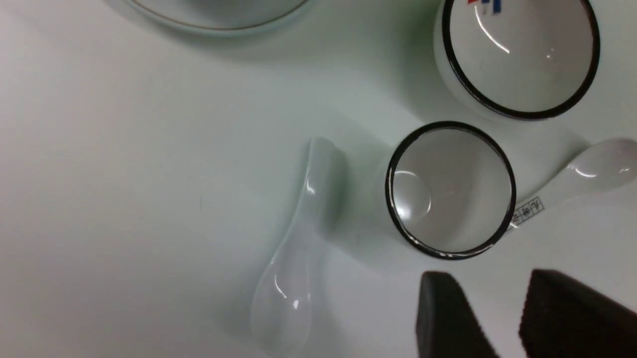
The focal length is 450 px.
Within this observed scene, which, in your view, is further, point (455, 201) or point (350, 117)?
point (350, 117)

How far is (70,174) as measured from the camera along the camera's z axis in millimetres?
291

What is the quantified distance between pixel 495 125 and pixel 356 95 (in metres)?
0.112

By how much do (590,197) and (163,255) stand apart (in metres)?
0.325

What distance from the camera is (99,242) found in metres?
0.290

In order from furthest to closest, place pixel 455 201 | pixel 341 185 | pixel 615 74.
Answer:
pixel 615 74
pixel 341 185
pixel 455 201

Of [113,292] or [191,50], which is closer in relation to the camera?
[113,292]

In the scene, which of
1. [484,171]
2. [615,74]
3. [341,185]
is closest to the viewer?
[484,171]

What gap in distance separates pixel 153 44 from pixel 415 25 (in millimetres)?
192

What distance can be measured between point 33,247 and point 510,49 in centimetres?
35.1

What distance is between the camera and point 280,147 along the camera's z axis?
318 millimetres

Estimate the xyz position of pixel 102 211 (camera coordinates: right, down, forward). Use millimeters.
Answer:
(-145, 15, 292)

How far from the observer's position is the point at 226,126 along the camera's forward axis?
31.3cm

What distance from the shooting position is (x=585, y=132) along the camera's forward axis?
36.6 centimetres

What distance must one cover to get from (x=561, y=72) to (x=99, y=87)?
0.315 meters

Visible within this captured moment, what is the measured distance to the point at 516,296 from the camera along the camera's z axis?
1.120 ft

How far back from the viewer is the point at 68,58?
29.7cm

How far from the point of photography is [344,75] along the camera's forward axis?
0.332 m

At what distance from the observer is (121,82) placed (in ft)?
0.991

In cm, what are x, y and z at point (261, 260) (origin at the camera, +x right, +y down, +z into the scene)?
(-4.6, 5.0, 30.8)

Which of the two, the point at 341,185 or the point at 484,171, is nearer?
the point at 484,171

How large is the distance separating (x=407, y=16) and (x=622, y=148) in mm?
190

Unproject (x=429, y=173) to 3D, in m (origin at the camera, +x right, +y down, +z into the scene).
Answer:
(0.071, -0.009, 0.315)
